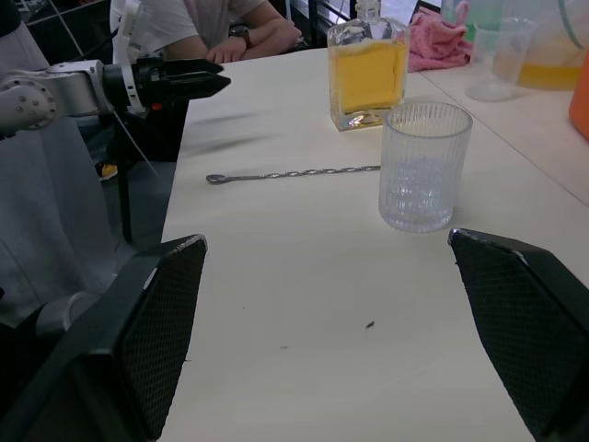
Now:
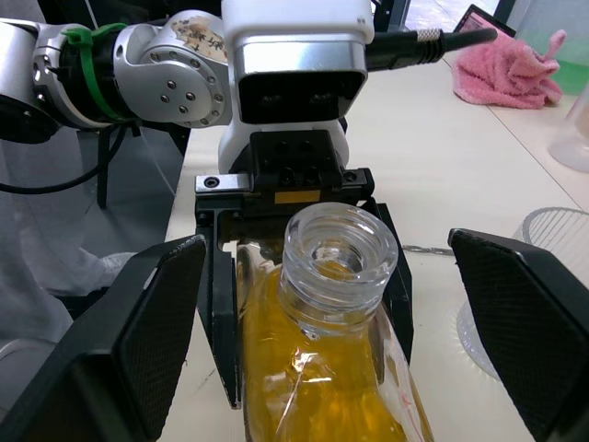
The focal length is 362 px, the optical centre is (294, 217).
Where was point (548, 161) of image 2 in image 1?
[465, 100]
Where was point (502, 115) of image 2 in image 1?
[431, 75]
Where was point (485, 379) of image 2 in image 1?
[396, 232]
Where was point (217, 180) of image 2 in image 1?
moved
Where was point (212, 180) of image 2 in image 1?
moved
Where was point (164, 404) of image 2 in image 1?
on the gripper
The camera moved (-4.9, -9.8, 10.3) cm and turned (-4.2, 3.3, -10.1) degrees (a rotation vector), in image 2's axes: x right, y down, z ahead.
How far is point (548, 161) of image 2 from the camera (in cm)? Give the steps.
In image 1: (465, 100)
Lens distortion: small
Without the rotation = (465, 100) rotated by (4.2, -3.3, 10.1) degrees = (464, 104)
Parallax in x = 464 - 548 = -84 px
Pixels from centre = 464 - 294 = 170 px
Depth = (focal length * move right - pixels from centre * move ahead) / parallax = (362 * (-4.9) - 170 * 10.3) / (-84) = (-1773.8 - 1751) / (-84) = -3524.8 / (-84) = 42.0 cm
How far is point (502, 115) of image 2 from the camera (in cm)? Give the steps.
In image 1: (431, 75)
Lens distortion: small
Without the rotation = (431, 75) rotated by (4.2, -3.3, 10.1) degrees = (436, 72)
Parallax in x = 436 - 502 = -66 px
Pixels from centre = 436 - 294 = 142 px
Depth = (focal length * move right - pixels from centre * move ahead) / parallax = (362 * (-4.9) - 142 * 10.3) / (-66) = (-1773.8 - 1462.6) / (-66) = -3236.4 / (-66) = 49.0 cm
